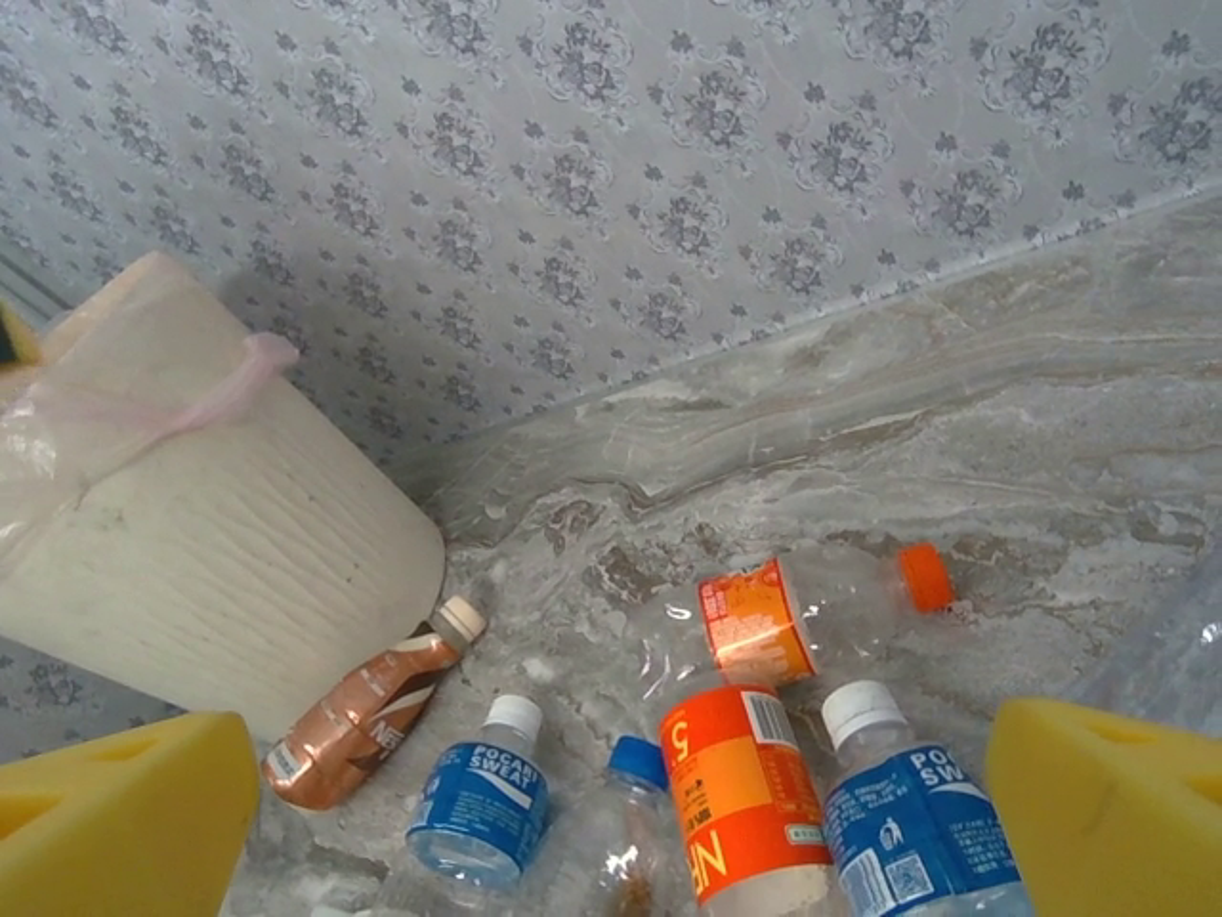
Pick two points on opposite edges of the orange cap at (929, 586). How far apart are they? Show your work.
Real size ≈ 3.1 cm
Edge pixels: (914, 546), (938, 610)
Apparent size = √((938 − 914)² + (610 − 546)²) = 68 px
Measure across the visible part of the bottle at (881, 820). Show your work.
Real size ≈ 5.4 cm
Edge pixels: (829, 840), (975, 785)
Apparent size = √((975 − 829)² + (840 − 785)²) = 156 px
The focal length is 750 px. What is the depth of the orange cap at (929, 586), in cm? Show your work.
Distance = focal length × real size / apparent size = 750 × 3.1 / 68 = 34.2 cm
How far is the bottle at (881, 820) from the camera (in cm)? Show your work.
Distance = focal length × real size / apparent size = 750 × 5.4 / 156 = 26.0 cm
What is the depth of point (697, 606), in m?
0.362
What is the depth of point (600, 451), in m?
0.594
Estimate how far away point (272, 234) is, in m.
0.624
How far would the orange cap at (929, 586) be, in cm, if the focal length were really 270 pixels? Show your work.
Distance = focal length × real size / apparent size = 270 × 3.1 / 68 = 12.3 cm
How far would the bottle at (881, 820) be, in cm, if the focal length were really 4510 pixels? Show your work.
Distance = focal length × real size / apparent size = 4510 × 5.4 / 156 = 156.1 cm
